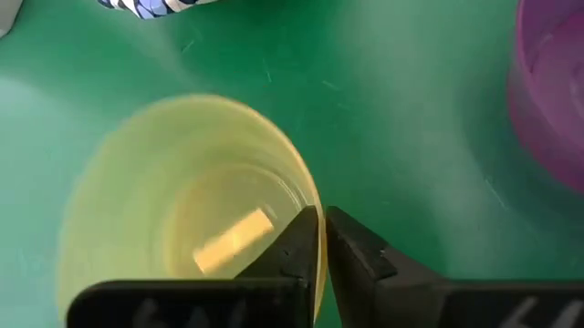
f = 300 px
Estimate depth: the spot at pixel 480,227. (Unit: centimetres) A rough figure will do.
11 centimetres

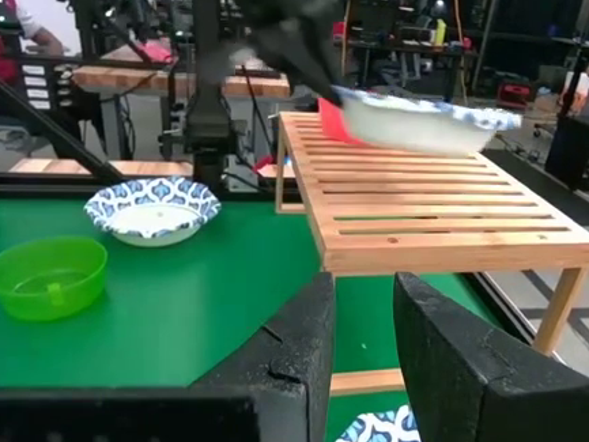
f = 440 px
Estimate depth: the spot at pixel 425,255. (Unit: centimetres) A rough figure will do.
33 centimetres

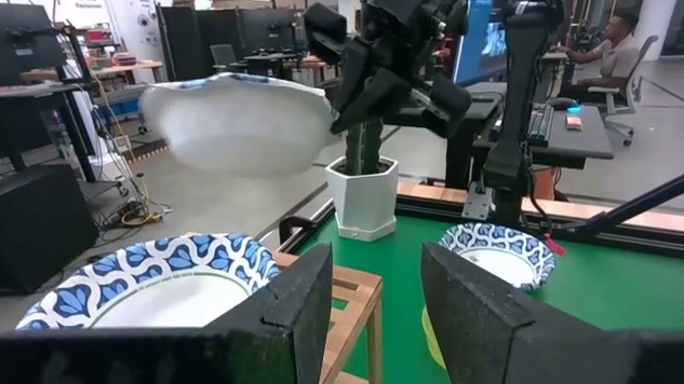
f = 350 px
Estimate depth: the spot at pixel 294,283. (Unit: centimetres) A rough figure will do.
8 centimetres

